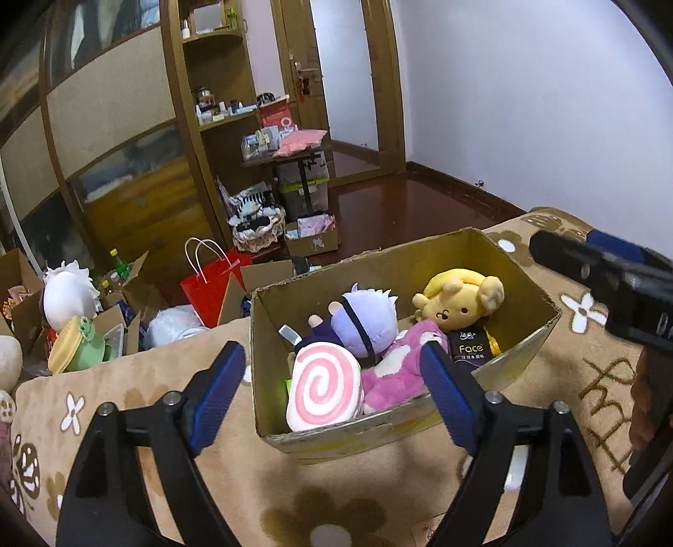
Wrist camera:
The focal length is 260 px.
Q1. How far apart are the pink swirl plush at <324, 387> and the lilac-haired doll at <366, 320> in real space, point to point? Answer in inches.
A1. 3 inches

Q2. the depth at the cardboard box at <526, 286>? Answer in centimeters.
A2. 19 centimeters

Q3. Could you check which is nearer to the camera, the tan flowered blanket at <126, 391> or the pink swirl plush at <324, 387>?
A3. The pink swirl plush

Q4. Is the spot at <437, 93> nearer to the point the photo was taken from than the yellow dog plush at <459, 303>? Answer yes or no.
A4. No

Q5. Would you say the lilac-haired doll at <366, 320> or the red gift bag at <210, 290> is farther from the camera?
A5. The red gift bag

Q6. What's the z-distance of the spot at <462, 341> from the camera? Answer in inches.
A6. 9 inches

